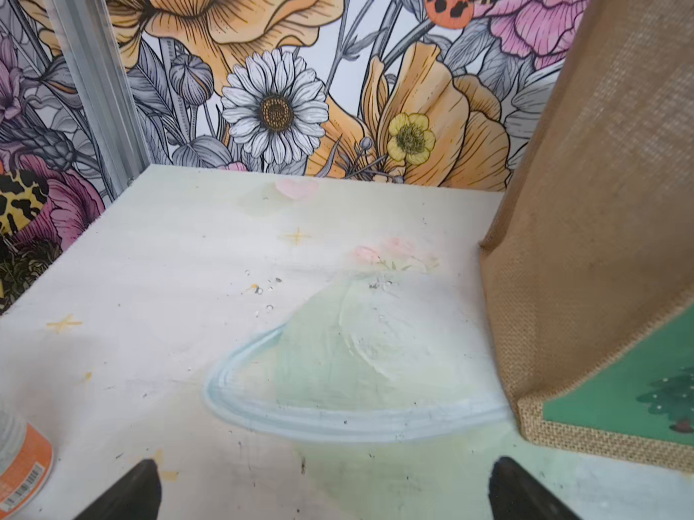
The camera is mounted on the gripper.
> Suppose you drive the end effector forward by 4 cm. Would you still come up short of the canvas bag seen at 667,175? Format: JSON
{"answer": true}
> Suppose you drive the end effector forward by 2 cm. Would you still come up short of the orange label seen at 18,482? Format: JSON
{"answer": true}
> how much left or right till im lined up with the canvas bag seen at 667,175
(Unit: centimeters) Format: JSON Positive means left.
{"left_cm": -12.4}
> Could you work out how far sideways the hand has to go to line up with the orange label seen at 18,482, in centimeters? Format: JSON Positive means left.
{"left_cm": 14.1}
